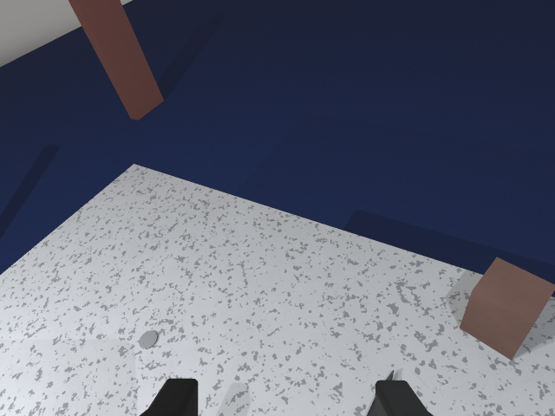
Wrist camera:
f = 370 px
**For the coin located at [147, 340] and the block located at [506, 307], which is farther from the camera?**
the coin

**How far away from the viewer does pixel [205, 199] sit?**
608 mm

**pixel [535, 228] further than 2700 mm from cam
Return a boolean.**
false

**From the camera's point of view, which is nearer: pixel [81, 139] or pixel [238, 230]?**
pixel [238, 230]

